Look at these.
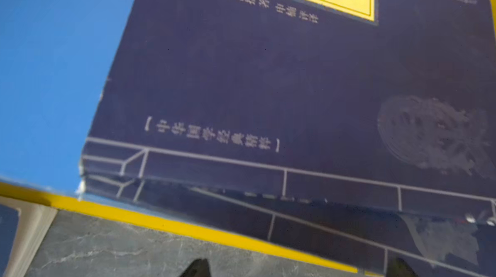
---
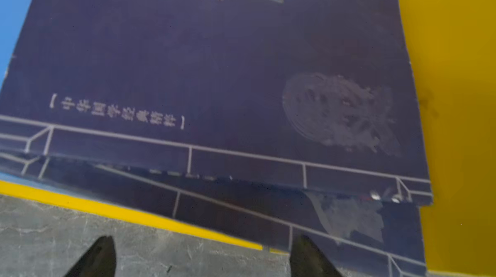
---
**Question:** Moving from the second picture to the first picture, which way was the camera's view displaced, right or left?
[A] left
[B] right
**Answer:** [A] left

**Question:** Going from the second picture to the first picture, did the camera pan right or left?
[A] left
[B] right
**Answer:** [A] left

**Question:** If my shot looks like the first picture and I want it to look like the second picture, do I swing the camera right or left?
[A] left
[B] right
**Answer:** [B] right

